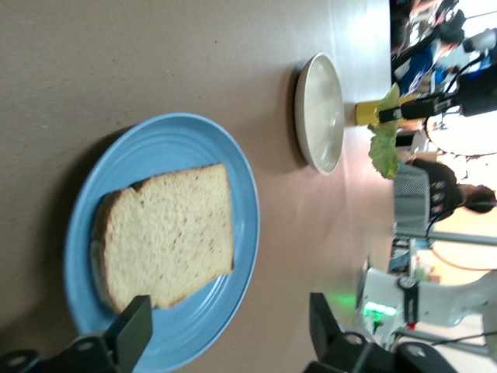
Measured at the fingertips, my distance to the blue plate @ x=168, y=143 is 0.139 meters.
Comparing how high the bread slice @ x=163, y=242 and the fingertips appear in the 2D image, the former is higher.
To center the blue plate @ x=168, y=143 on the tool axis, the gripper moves 0.057 meters left and 0.092 meters up.
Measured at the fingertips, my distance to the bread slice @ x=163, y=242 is 0.085 meters.
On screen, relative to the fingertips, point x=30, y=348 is lower.
